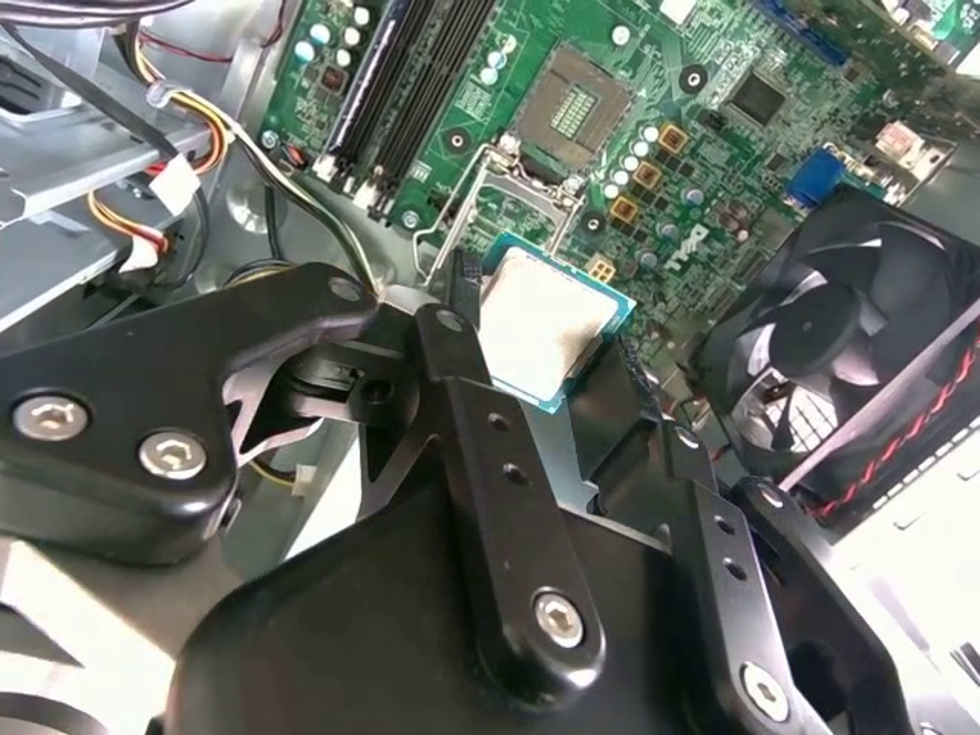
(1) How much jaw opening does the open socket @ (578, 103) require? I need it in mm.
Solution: 39 mm
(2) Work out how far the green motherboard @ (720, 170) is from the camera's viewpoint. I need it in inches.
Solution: 11.0 in
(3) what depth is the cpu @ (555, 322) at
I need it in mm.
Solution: 149 mm
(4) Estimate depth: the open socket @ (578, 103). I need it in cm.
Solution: 26.6 cm
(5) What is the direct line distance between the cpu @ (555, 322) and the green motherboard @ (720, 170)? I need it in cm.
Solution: 17.9 cm
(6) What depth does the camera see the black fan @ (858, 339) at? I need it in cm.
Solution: 19.4 cm
